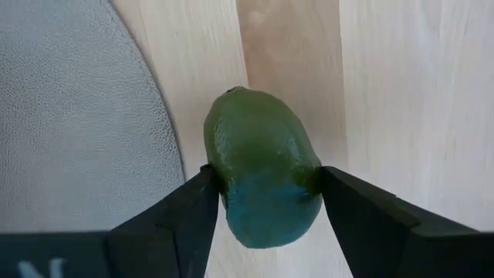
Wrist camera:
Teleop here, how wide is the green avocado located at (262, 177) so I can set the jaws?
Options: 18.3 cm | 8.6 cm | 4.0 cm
4.0 cm

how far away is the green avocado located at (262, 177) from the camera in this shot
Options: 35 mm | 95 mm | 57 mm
95 mm

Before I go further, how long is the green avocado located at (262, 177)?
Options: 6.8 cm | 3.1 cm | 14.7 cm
6.8 cm

